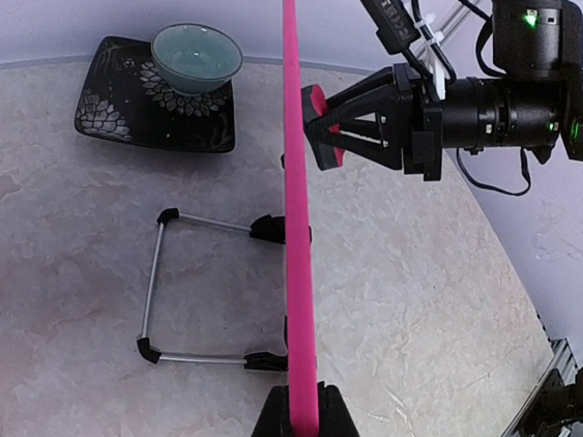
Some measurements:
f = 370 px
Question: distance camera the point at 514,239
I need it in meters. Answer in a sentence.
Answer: The estimated depth of the point at 514,239 from the camera is 0.704 m.

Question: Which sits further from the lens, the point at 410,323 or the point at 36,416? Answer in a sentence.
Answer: Of the point at 36,416 and the point at 410,323, the one farther from the camera is the point at 410,323.

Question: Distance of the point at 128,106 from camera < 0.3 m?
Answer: no

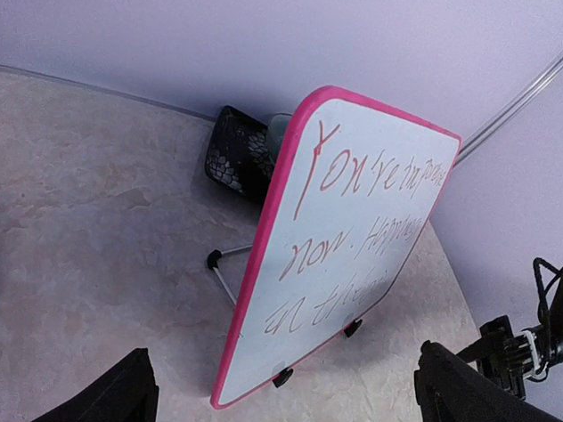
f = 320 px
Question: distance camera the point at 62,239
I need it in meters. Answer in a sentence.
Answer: The estimated depth of the point at 62,239 from the camera is 0.268 m.

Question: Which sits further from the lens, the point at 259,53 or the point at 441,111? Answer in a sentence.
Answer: Of the point at 441,111 and the point at 259,53, the one farther from the camera is the point at 441,111.

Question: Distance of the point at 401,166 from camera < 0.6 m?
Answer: yes

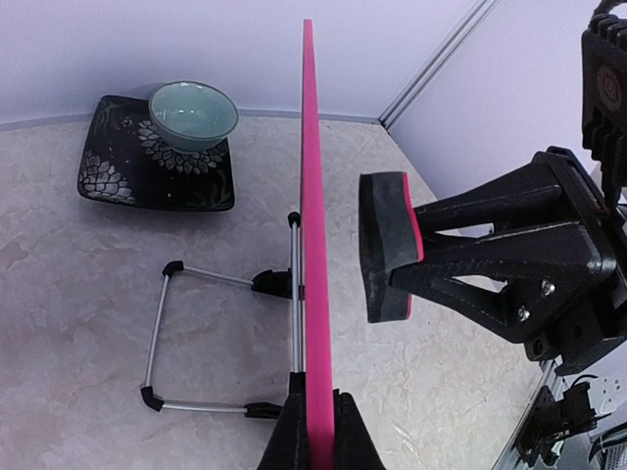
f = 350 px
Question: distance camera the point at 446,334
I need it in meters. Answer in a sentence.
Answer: The estimated depth of the point at 446,334 from the camera is 0.509 m.

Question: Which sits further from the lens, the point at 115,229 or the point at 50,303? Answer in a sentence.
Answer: Of the point at 50,303 and the point at 115,229, the one farther from the camera is the point at 115,229.

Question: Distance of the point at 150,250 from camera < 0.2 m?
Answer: no

